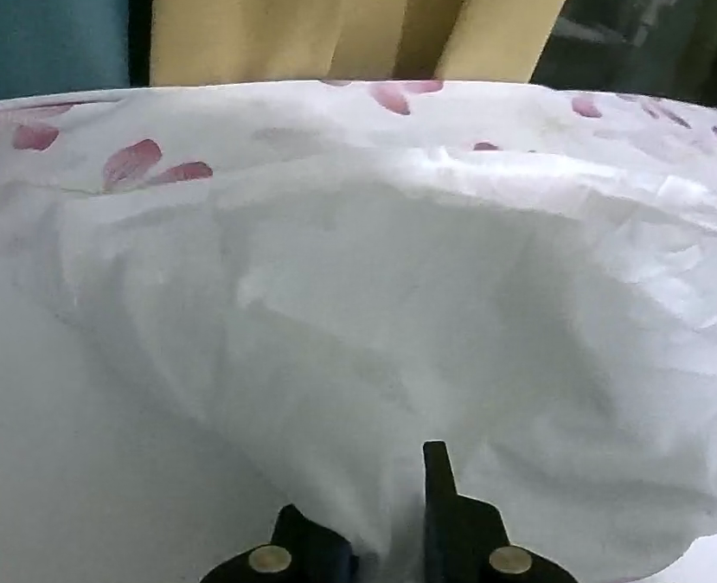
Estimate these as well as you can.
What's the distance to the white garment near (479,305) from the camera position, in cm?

The white garment near (479,305) sits about 17.8 cm away.

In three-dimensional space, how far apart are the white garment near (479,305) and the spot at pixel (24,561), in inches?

Best guess: 6.6 in.

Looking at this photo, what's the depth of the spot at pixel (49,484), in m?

The camera is 0.136 m from the spot at pixel (49,484).

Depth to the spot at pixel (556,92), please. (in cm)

Its depth is about 45.7 cm.

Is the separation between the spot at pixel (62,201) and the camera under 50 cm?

Yes.

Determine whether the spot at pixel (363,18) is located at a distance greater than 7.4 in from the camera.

Yes.

